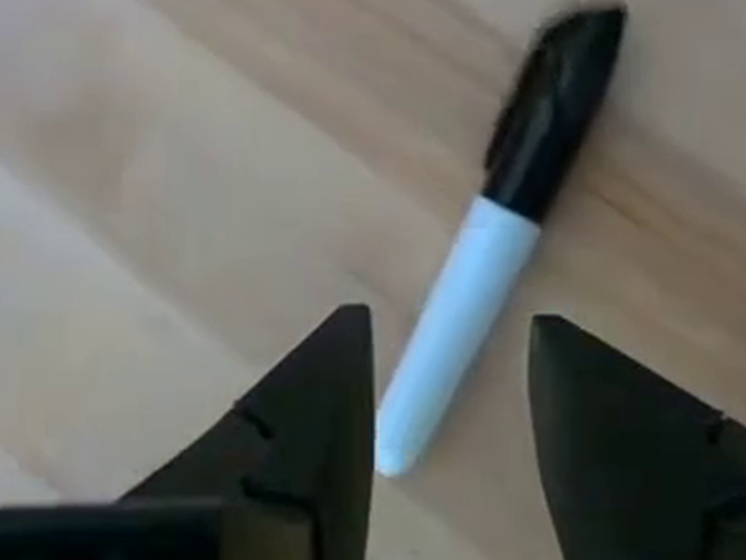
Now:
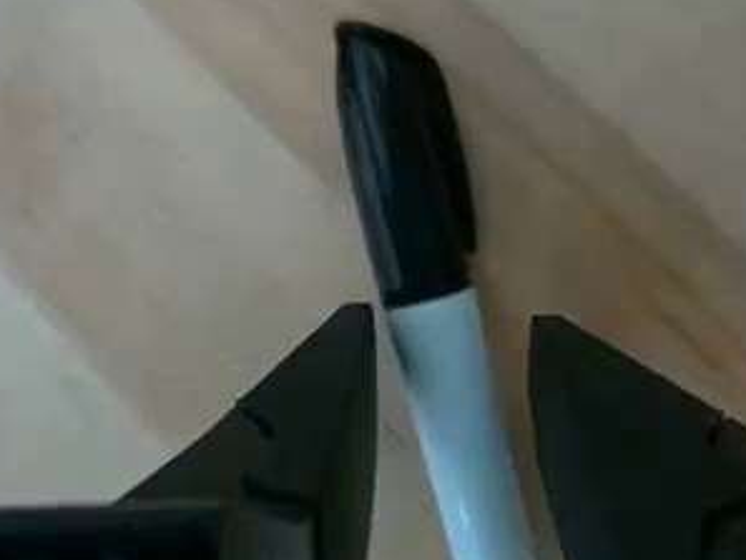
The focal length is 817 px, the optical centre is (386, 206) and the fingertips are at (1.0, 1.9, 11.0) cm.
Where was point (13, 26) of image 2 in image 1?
[76, 53]
